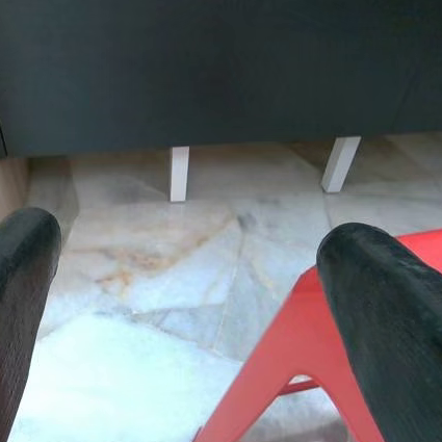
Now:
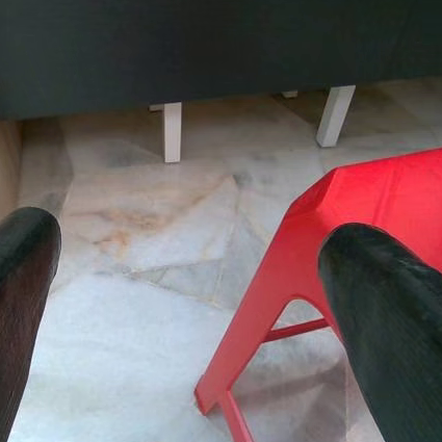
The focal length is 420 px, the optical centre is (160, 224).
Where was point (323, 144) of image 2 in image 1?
[328, 189]
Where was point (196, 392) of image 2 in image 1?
out of view
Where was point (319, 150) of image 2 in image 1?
[324, 195]
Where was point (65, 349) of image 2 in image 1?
[61, 393]
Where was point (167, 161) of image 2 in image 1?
[173, 200]
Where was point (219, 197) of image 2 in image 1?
[224, 239]
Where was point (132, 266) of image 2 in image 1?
[133, 308]
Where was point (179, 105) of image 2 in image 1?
[187, 147]
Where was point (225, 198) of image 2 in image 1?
[229, 240]
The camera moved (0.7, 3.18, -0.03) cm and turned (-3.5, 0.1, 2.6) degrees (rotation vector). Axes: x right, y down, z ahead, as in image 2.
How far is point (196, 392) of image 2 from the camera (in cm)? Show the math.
Same point in image 1: out of view, so can't triangulate
Depth by eye ≈ 65.2 cm
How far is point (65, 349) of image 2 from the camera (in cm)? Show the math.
Same point in image 1: (61, 393)
Lens distortion: small
With the camera's turn undone = (61, 393) rotated by (3.5, -0.1, -2.6) degrees = (69, 368)
Parallax in y = 368 - 349 = 19 px
Pixels from centre = 368 - 224 = 144 px
Depth = (focal length · move down - pixels from centre · move ahead) / parallax = (420 · 3.18 - 144 · (-0.03)) / 19 = (1335.6 - (-4.32)) / 19 = 1339.92 / 19 = 70.5 cm
